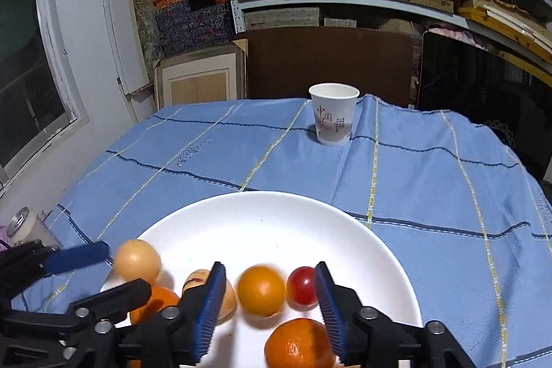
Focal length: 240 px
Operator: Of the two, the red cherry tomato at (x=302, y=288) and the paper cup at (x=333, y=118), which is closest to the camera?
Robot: red cherry tomato
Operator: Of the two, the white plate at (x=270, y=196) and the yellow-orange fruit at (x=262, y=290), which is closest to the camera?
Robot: yellow-orange fruit
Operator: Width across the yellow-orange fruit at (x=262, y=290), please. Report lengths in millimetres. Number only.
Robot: 34
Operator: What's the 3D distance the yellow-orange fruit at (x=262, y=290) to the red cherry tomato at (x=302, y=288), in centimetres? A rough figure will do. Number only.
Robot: 3
